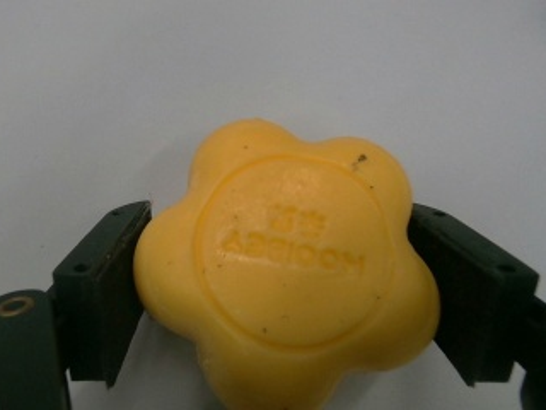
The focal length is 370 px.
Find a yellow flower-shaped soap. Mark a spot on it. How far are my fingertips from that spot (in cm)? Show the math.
Where the fingertips would meet: at (265, 229), depth ≈ 11.4 cm
Yellow flower-shaped soap: at (285, 277), depth ≈ 6.5 cm
Forward = object depth - fingertip depth = 6.5 - 11.4 = -4.9 cm
Right of the fingertips ≈ -0.1 cm
Down from the fingertips ≈ 0.5 cm
Total distance = √(forward² + right² + down²) = √((-4.9)² + (-0.1)² + 0.5²) = 4.9 cm
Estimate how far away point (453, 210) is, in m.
0.111
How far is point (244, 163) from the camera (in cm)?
7.1
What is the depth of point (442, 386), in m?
0.098
